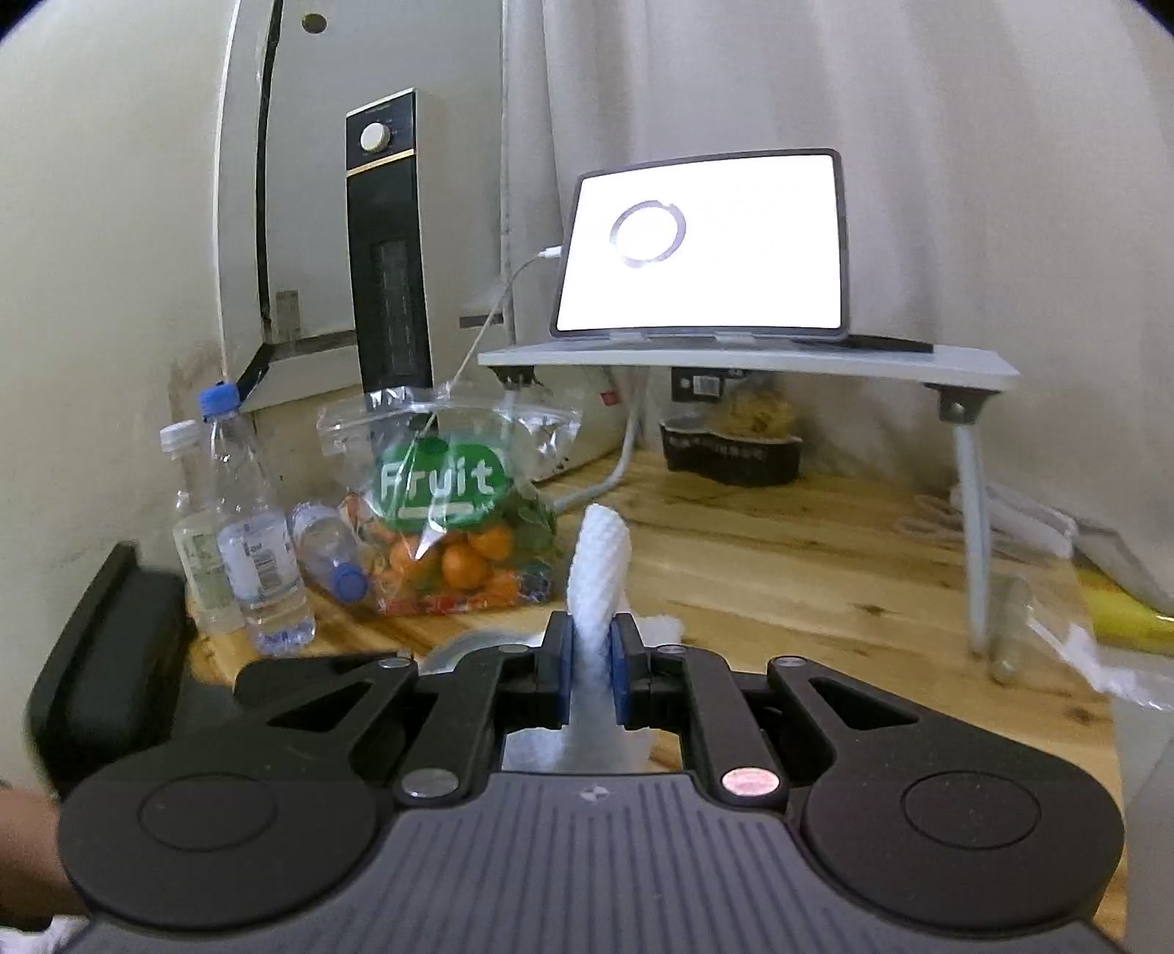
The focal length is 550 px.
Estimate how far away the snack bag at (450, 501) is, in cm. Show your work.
True size ≈ 18.5 cm
Edge pixels: (447, 387), (454, 611)
Apparent size = sqrt((454 - 447)^2 + (611 - 387)^2) = 224 px
Depth = focal length * true size / apparent size = 550 * 18.5 / 224 = 45.4 cm
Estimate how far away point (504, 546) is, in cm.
43.2
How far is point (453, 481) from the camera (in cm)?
41.9
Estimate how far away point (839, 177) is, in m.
0.33
